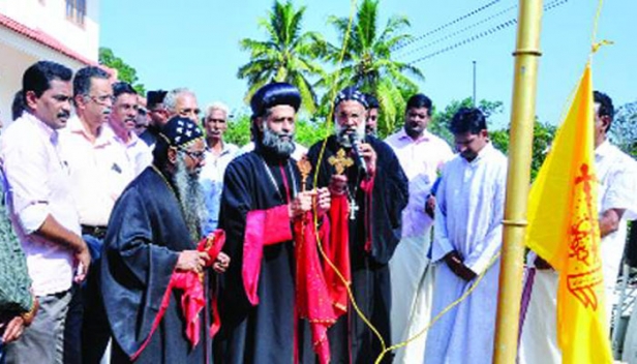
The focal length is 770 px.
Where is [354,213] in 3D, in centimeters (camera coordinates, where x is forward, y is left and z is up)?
(545, -25, -22)

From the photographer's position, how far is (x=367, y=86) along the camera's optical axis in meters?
38.3

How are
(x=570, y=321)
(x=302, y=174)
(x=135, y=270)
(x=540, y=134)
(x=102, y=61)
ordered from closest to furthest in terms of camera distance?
(x=570, y=321)
(x=135, y=270)
(x=302, y=174)
(x=540, y=134)
(x=102, y=61)

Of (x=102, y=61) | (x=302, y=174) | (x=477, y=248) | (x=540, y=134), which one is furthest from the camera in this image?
(x=102, y=61)

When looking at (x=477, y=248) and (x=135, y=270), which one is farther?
(x=477, y=248)

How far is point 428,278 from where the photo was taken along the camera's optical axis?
6895 millimetres

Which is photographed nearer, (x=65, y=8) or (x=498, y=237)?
(x=498, y=237)

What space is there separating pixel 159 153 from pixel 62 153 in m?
0.92

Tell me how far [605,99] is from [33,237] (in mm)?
3762

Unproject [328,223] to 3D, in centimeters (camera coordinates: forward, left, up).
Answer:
(522, -7, -28)

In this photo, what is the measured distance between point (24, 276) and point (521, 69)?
2.09 m

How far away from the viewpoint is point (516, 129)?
7.54 feet

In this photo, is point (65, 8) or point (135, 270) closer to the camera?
point (135, 270)

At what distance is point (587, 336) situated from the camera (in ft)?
9.84

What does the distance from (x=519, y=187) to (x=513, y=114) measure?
0.73 feet

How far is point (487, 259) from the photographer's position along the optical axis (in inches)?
226

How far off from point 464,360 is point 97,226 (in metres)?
2.87

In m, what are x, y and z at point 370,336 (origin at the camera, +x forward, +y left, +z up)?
(5.57, -0.38, -1.12)

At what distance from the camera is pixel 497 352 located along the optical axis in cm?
238

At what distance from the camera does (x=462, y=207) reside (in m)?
5.92

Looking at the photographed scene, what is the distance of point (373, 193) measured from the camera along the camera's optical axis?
18.2 feet

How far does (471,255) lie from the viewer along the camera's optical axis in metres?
5.80

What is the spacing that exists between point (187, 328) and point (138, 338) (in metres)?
0.30
